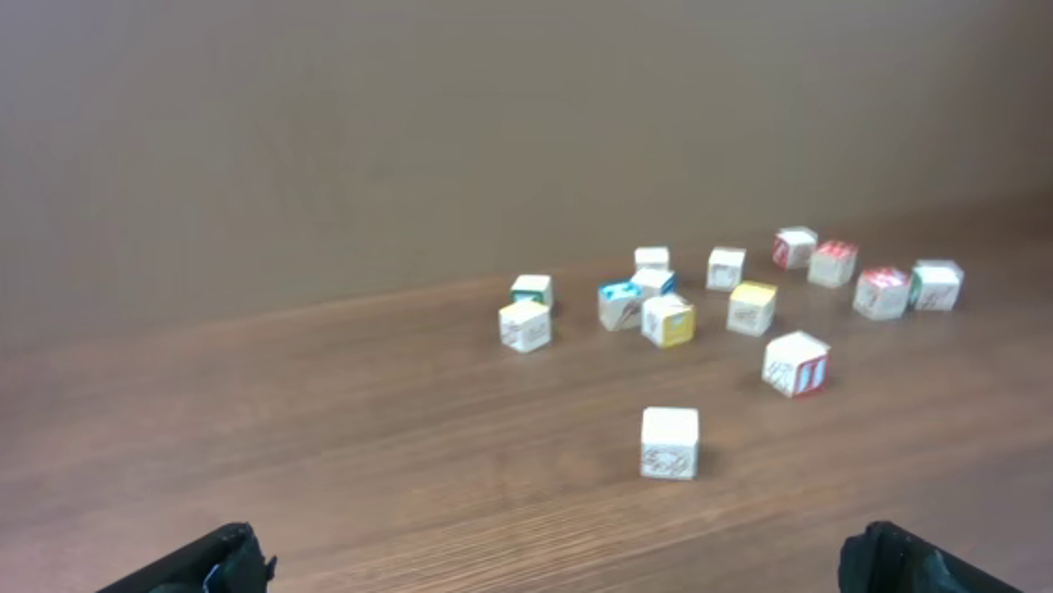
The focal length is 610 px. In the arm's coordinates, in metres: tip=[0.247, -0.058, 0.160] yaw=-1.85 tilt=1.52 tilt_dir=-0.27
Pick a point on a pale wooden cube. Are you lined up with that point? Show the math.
Pale wooden cube: at (668, 422)
Spot straight below the gripper: below the picture
Gap right in the picture: about 0.053 m
Gap up in the picture: about 0.226 m
Picture right, in the arm's axes = (cos(yaw), sin(yaw)) = (cos(-1.85), sin(-1.85)) = (-0.276, -0.961)
Picture up, in the arm's axes = (-sin(yaw), cos(yaw)) = (0.961, -0.276)
Move = gap right * picture right + gap up * picture up = 0.053 * (-0.276, -0.961) + 0.226 * (0.961, -0.276) = (0.203, -0.113) m
Target = tip + move = (0.247, -0.058) + (0.203, -0.113) = (0.450, -0.171) m
Length of the move = sqrt(0.203^2 + (-0.113)^2) = 0.232 m
Lined up (within 0.02 m)? 0.232 >= 0.02, so no
